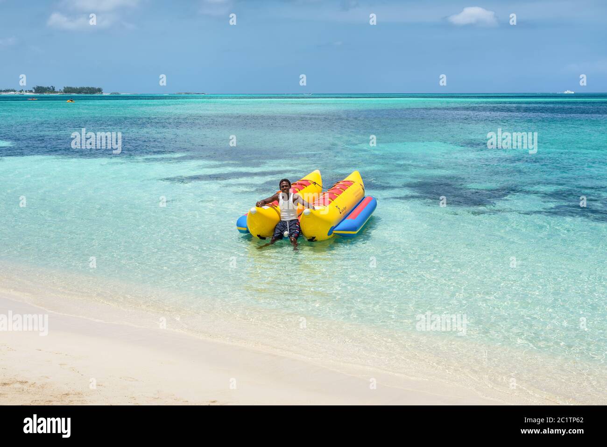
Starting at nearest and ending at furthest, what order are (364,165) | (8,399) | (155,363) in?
1. (8,399)
2. (155,363)
3. (364,165)

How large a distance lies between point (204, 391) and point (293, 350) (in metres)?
1.48

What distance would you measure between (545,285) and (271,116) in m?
46.8

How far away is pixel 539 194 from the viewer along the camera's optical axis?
45.3 feet

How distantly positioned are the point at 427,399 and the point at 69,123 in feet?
142

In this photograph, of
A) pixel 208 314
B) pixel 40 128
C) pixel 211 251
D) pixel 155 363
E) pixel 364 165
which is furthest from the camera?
pixel 40 128

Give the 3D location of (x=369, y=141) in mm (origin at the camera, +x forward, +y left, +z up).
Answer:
(27125, -3751, 4639)

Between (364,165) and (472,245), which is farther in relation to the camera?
(364,165)

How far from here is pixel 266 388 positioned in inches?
176

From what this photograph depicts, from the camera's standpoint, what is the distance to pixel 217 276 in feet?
26.0

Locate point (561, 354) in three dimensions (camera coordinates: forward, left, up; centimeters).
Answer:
(553, -299, -151)

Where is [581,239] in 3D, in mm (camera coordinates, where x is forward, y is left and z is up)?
(9664, -5614, -321)

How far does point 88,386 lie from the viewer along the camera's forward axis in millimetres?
4195

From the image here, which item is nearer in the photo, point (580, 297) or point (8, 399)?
point (8, 399)

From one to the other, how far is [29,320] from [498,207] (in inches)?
423

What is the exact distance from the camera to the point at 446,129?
35375 mm

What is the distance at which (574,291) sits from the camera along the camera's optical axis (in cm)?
725

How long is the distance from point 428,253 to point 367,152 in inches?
566

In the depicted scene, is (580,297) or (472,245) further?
(472,245)

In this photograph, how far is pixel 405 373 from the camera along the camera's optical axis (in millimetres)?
5074

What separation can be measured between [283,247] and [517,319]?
439 centimetres

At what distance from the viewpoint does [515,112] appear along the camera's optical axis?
59.9m
